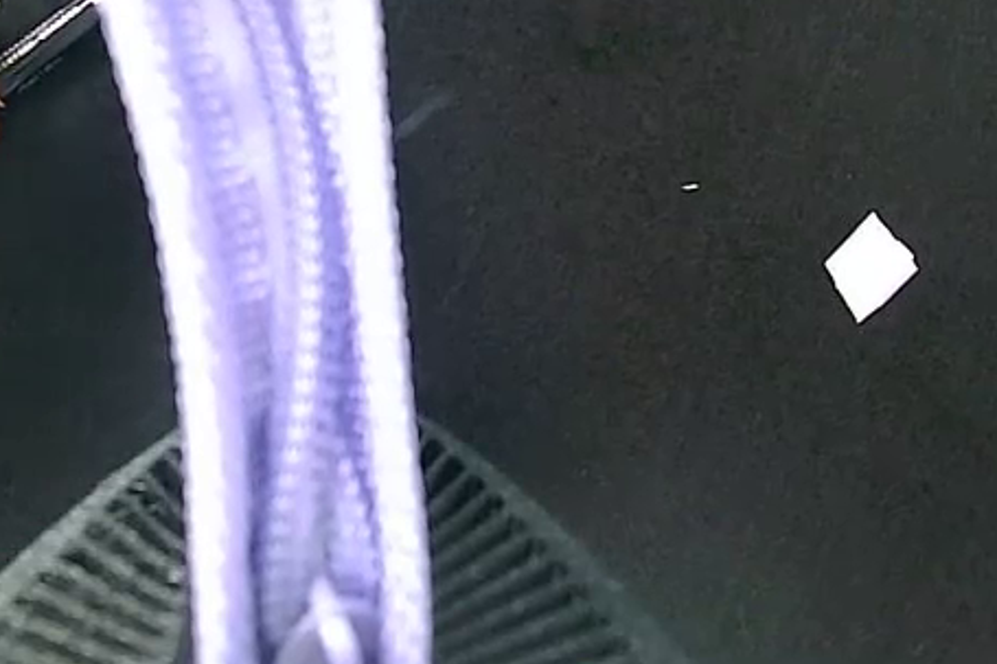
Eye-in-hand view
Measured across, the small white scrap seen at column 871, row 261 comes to 2.3 centimetres.
